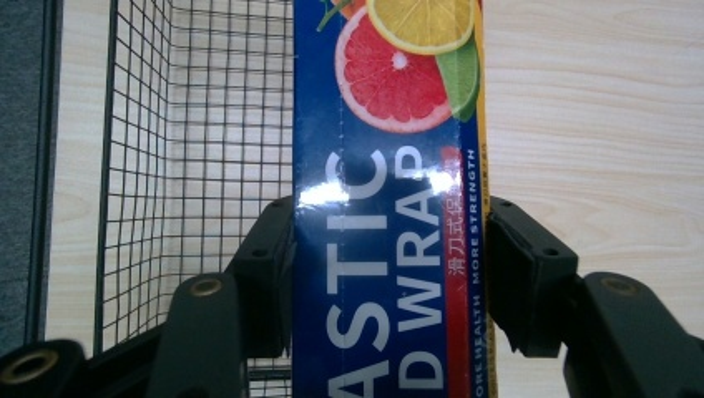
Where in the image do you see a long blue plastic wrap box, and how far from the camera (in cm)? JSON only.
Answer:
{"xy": [386, 206], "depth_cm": 8.4}

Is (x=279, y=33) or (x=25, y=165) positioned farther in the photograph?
(x=25, y=165)

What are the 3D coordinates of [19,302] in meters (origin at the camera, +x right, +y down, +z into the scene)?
(-0.795, 0.247, 0.854)

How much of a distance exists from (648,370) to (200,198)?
24.9cm

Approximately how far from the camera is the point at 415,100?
0.284 feet

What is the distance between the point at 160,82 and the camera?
237mm

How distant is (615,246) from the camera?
293mm

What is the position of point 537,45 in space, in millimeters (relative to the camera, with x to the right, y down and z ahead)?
(148, -123, 286)

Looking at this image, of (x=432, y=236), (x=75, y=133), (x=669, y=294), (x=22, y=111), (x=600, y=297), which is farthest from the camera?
(x=22, y=111)

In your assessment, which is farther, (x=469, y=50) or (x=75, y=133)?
(x=75, y=133)

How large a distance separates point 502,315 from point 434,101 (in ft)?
0.172

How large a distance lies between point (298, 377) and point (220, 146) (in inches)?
8.03

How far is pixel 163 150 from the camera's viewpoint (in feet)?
0.802

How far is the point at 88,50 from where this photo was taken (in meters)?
0.241

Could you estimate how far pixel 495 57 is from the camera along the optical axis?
28.1 cm

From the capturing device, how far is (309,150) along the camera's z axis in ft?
0.281

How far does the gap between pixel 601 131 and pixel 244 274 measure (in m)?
0.325

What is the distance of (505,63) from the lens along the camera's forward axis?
28.2cm
